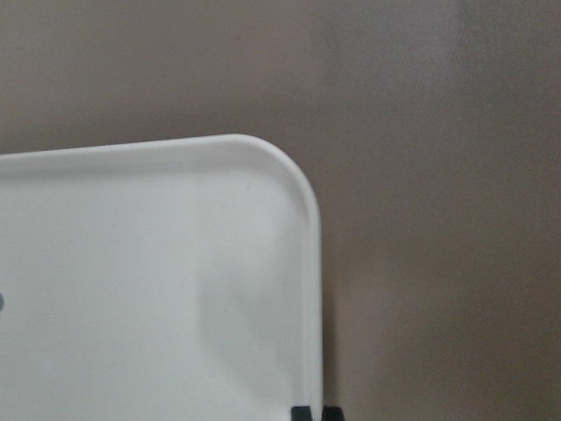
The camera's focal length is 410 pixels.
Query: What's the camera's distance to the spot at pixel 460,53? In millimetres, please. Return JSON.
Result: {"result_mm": 245}
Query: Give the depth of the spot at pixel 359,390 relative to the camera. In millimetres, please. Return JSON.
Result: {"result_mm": 251}
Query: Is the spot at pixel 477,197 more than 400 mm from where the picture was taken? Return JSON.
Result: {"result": false}
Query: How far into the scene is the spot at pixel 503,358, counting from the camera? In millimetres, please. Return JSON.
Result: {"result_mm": 228}
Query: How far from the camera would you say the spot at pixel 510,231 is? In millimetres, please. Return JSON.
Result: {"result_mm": 230}
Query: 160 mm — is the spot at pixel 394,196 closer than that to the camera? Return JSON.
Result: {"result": false}
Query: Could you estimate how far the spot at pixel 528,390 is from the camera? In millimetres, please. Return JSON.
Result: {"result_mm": 223}
